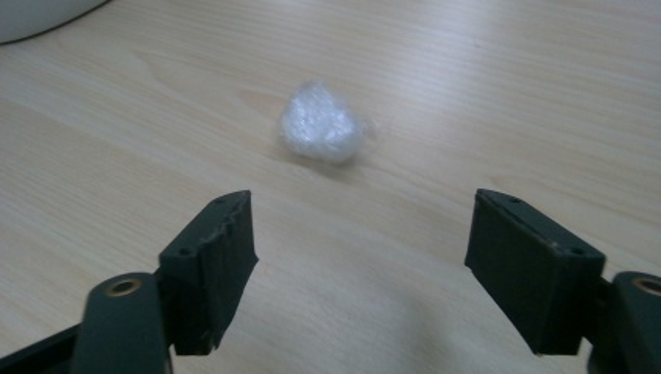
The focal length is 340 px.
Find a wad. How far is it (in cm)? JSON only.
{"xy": [323, 122], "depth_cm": 17.3}
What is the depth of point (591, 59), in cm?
22.7
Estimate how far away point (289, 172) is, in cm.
16.6
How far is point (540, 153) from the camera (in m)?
0.177
